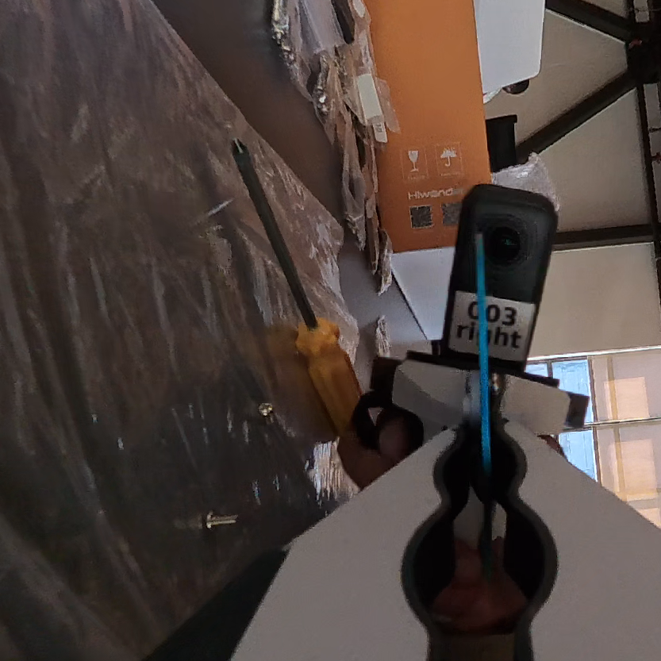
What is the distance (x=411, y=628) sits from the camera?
74mm

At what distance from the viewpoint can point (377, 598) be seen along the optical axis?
0.081 meters

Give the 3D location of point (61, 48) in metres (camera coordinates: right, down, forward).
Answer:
(-0.044, -0.046, 0.147)

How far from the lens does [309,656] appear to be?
73 millimetres

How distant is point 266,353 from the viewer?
0.225 metres

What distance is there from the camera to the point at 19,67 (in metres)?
0.134

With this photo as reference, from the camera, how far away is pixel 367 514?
10.0 cm

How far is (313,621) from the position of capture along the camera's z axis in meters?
0.079

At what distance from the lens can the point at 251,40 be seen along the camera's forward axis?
0.879ft

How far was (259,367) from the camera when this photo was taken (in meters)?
0.218
